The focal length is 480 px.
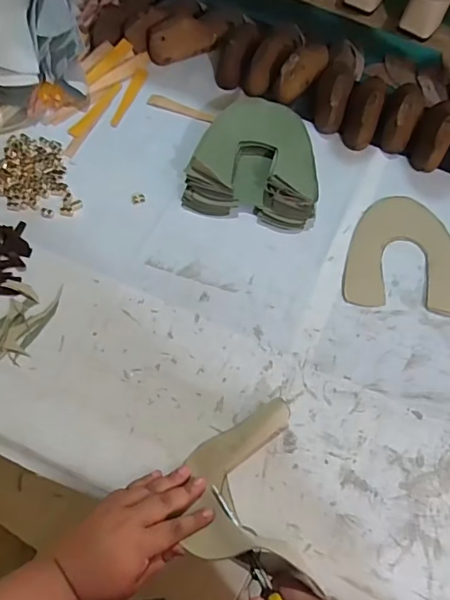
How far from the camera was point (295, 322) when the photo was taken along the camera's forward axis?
0.583 metres

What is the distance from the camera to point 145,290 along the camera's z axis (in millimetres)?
592

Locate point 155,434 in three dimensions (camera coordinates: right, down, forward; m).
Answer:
(-0.075, 0.145, 0.521)

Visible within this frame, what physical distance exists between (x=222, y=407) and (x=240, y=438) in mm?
44

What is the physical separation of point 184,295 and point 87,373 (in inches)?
5.70

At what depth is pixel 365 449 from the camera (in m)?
0.521

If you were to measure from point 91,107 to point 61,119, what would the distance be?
0.047 metres

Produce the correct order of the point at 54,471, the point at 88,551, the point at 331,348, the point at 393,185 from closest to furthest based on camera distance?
the point at 88,551 < the point at 54,471 < the point at 331,348 < the point at 393,185

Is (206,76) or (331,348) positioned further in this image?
(206,76)

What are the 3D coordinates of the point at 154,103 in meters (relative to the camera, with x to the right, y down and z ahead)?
(-0.106, -0.297, 0.728)

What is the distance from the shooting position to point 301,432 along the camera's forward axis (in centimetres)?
52.6

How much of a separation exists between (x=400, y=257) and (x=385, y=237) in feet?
0.110

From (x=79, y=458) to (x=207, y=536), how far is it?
15.6 centimetres

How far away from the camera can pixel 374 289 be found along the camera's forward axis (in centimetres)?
60.7

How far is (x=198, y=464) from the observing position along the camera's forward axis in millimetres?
501

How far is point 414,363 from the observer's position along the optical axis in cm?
56.9

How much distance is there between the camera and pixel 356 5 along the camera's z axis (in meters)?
0.666

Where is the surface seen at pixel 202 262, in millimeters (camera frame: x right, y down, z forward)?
(-29, -47, 612)

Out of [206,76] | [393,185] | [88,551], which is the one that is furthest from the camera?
[206,76]

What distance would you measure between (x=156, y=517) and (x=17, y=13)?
65.2 cm

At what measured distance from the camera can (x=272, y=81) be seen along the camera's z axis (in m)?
0.735

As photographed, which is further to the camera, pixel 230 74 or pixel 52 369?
pixel 230 74

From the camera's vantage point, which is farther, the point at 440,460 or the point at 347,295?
the point at 347,295
